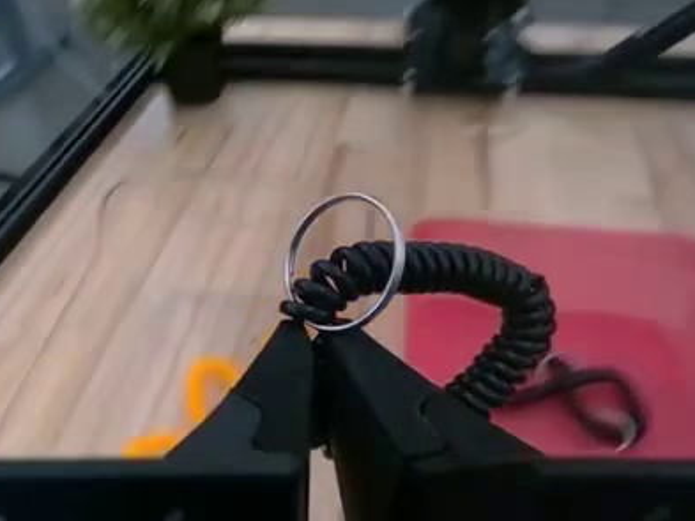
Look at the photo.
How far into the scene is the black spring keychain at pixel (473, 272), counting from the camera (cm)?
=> Approx. 12.5 cm.
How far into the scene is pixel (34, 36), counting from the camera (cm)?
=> Approx. 279.2 cm.
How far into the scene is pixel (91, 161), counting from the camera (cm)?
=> Approx. 56.1 cm.
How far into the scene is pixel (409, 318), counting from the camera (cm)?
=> Approx. 42.3 cm.
